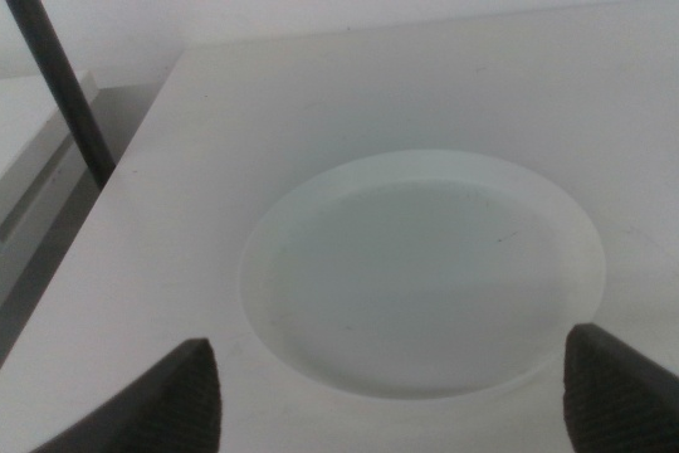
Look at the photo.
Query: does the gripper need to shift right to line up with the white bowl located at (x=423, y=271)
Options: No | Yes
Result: Yes
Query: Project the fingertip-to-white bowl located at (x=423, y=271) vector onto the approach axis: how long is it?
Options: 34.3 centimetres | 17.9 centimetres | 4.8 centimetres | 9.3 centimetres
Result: 17.9 centimetres
